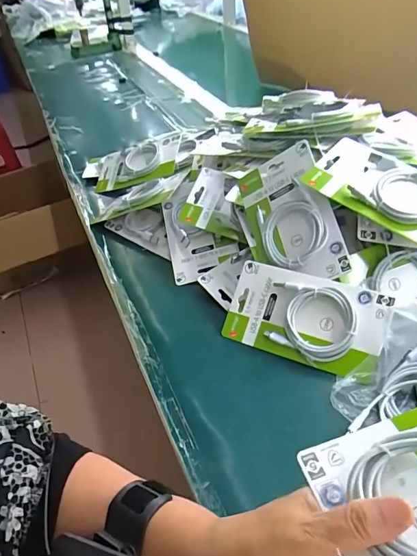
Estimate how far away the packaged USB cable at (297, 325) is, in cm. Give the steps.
Opposite edges: (234, 294), (383, 342)
True size ~ 18.3 cm
Size in pixels = sqrt((383 - 234)**2 + (342 - 294)**2) = 157 px
Focal length ~ 400 px
Distance from the camera = focal length * true size / size in pixels = 400 * 18.3 / 157 = 46.6 cm
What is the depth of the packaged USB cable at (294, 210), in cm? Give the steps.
Opposite edges: (292, 145), (341, 280)
True size ~ 17.8 cm
Size in pixels = sqrt((341 - 292)**2 + (280 - 145)**2) = 144 px
Distance from the camera = focal length * true size / size in pixels = 400 * 17.8 / 144 = 49.4 cm
